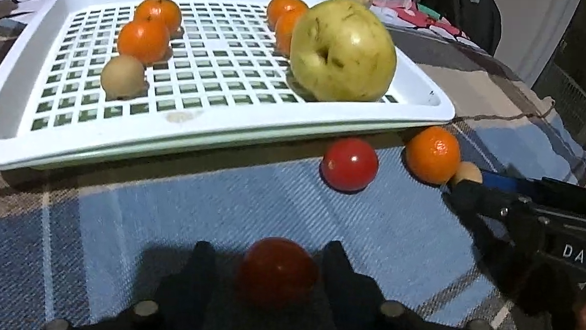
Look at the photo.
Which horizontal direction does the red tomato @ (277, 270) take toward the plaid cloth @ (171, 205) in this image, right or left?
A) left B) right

A) left

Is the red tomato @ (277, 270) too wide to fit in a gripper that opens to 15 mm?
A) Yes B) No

A) Yes

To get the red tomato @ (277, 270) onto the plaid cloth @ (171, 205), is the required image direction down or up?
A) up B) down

A) up

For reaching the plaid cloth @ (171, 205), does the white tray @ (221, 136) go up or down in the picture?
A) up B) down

B) down

